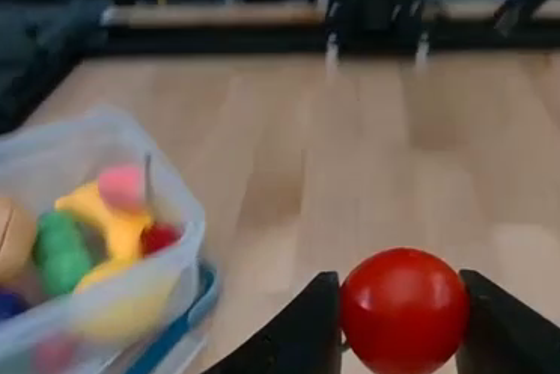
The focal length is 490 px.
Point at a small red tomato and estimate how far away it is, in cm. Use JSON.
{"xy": [404, 300], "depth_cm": 8.2}
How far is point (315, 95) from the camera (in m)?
0.510
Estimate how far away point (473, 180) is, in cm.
40.0
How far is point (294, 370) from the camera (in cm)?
6.4
